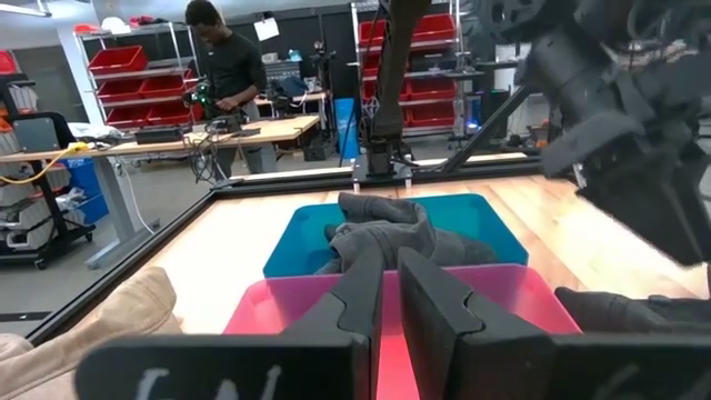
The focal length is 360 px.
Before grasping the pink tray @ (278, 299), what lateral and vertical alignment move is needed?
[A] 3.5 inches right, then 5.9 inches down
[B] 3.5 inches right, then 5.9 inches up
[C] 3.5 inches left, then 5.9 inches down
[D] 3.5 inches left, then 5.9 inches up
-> C
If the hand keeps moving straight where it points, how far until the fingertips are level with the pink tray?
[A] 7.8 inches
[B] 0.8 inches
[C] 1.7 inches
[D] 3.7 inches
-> A
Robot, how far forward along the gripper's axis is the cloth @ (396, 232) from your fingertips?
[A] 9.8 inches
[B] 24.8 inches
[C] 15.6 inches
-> A
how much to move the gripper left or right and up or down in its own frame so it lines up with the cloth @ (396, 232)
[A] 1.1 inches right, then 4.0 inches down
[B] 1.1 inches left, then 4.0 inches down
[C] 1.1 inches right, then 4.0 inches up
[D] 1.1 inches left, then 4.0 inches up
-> A
